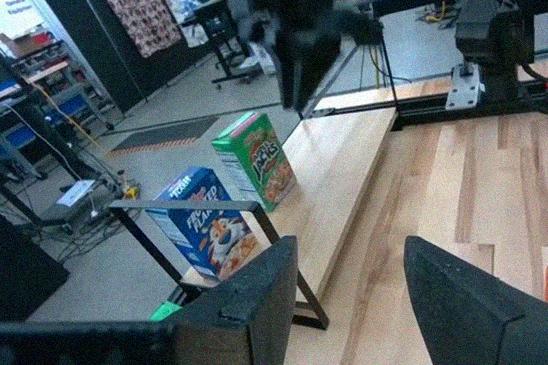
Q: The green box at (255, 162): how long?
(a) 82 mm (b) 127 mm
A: (b)
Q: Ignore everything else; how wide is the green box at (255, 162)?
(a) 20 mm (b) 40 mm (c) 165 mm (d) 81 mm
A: (d)
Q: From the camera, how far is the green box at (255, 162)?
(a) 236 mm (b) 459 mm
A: (b)
